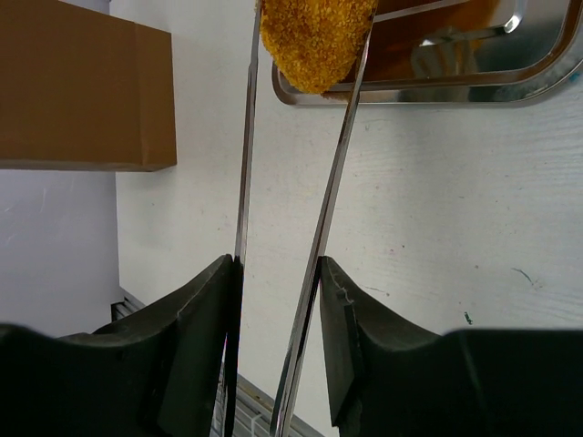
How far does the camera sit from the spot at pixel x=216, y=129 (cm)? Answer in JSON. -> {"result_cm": 46.6}
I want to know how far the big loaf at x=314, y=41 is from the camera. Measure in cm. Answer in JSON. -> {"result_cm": 20.0}
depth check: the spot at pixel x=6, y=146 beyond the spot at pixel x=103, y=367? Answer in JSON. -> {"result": true}
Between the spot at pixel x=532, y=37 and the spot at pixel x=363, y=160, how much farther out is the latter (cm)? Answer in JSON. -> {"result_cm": 9.7}
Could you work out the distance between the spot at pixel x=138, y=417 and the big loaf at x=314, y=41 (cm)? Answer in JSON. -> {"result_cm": 19.9}
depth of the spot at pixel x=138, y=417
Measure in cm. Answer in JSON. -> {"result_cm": 6.0}
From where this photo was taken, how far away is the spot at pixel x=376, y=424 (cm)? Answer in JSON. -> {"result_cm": 6.0}
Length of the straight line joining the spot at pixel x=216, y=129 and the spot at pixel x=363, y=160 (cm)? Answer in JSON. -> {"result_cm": 24.7}
